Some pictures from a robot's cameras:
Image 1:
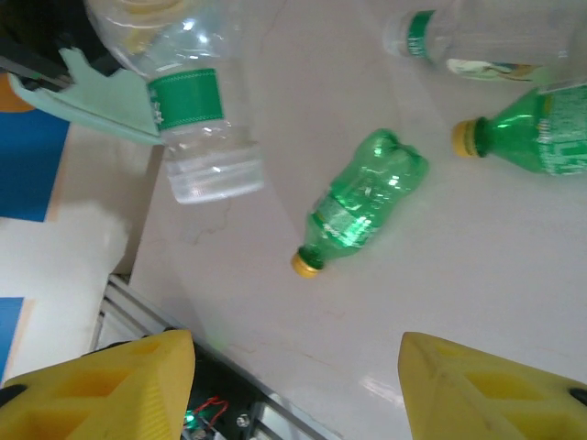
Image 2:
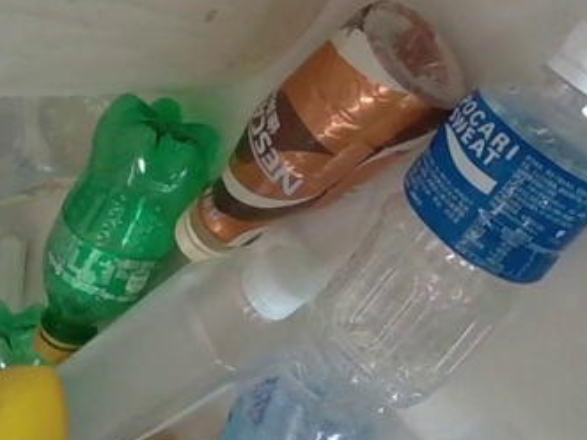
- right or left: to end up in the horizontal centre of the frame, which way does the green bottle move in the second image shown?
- Right
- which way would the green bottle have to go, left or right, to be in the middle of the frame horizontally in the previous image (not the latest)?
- Left
